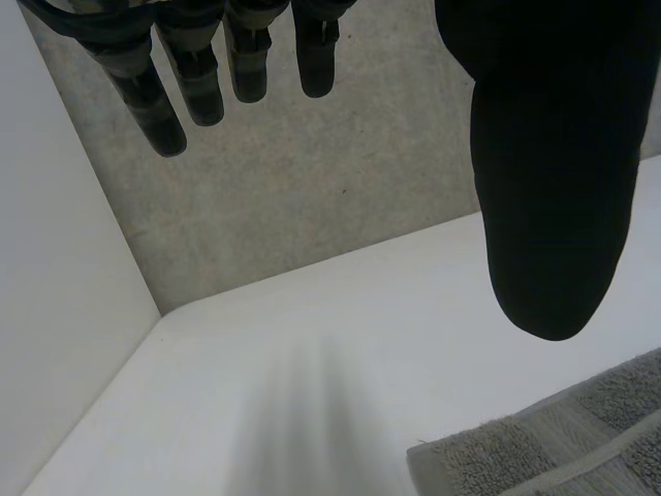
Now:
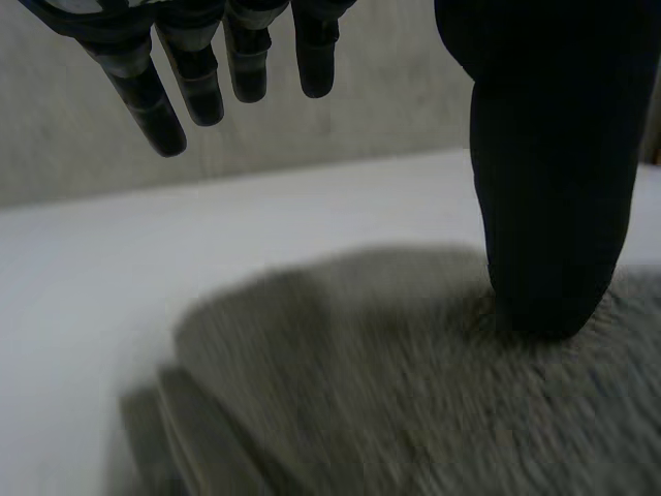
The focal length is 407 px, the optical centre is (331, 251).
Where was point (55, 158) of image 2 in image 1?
[351, 212]
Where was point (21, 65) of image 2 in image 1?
[327, 141]
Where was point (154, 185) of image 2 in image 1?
[430, 222]
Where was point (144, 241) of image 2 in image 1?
[477, 274]
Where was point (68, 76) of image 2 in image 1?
[359, 141]
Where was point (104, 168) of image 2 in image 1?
[389, 214]
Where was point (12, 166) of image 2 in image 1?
[322, 224]
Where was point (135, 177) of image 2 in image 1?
[414, 217]
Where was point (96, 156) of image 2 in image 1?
[382, 204]
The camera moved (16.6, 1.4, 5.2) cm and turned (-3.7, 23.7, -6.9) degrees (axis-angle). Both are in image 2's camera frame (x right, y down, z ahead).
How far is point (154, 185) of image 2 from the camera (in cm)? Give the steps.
Same point in image 1: (430, 222)
Lens distortion: small
With the camera's turn undone = (430, 222) rotated by (3.7, -23.7, 6.9) degrees = (264, 198)
Shift in x = 264 − 154 = 110 px
Pixels from centre = 264 − 331 = -67 px
Depth = (focal length × move right − pixels from centre × move ahead) ÷ shift = (407 × 16.6 − (-67) × 5.2) ÷ 110 = (6756.2 − (-348.4)) ÷ 110 = 7104.6 ÷ 110 = 64.6 cm
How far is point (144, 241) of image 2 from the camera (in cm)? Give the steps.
Same point in image 1: (477, 274)
Lens distortion: small
With the camera's turn undone = (477, 274) rotated by (3.7, -23.7, 6.9) degrees = (301, 253)
Shift in x = 301 − 144 = 157 px
Pixels from centre = 301 − 331 = -30 px
Depth = (focal length × move right − pixels from centre × move ahead) ÷ shift = (407 × 16.6 − (-30) × 5.2) ÷ 157 = (6756.2 − (-156)) ÷ 157 = 6912.2 ÷ 157 = 44.0 cm
